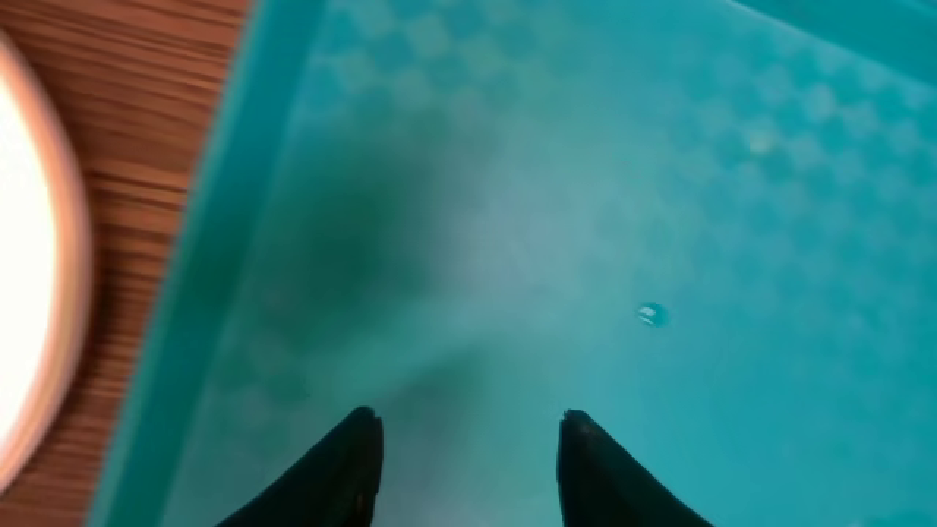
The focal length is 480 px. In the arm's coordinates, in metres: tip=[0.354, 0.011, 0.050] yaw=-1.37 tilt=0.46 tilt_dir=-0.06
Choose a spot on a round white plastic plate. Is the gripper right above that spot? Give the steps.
Round white plastic plate: at (44, 214)
Spot straight below the gripper: (446, 369)
Error right in the image ≈ -0.104 m
Error up in the image ≈ 0.045 m
Image right, in the arm's axes = (cos(yaw), sin(yaw)) = (cos(-1.37), sin(-1.37)) = (0.199, -0.980)
Image up, in the arm's axes = (-sin(yaw), cos(yaw)) = (0.980, 0.199)
Move = error right × image right + error up × image up = -0.104 × (0.199, -0.980) + 0.045 × (0.980, 0.199) = (0.023, 0.111) m
Goal = tip + move = (0.354, 0.011) + (0.023, 0.111) = (0.377, 0.122) m
Distance to move = √(0.023² + 0.111²) = 0.113 m
Lined up (within 0.02 m)? 0.113 ≥ 0.02, so no
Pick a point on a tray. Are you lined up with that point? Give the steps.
Tray: at (558, 205)
Spot straight below the gripper: (446, 369)
Error right in the image ≈ 0.036 m
Error up in the image ≈ 0.053 m
Image right, in the arm's axes = (cos(yaw), sin(yaw)) = (cos(-1.37), sin(-1.37)) = (0.199, -0.980)
Image up, in the arm's axes = (-sin(yaw), cos(yaw)) = (0.980, 0.199)
Move = error right × image right + error up × image up = 0.036 × (0.199, -0.980) + 0.053 × (0.980, 0.199) = (0.059, -0.025) m
Goal = tip + move = (0.354, 0.011) + (0.059, -0.025) = (0.413, -0.014) m
Distance to move = √(0.059² + (-0.025)²) = 0.064 m
Lined up (within 0.02 m)? 0.064 ≥ 0.02, so no
